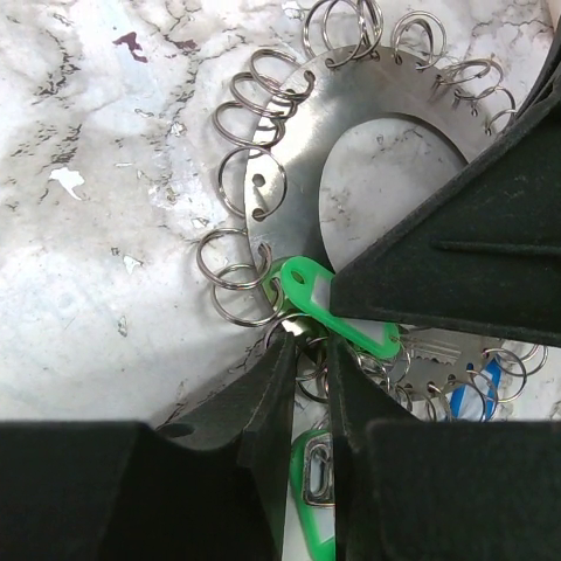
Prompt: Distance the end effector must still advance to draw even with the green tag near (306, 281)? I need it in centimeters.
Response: 1.1 centimeters more.

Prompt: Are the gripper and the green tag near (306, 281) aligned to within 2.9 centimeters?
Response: yes

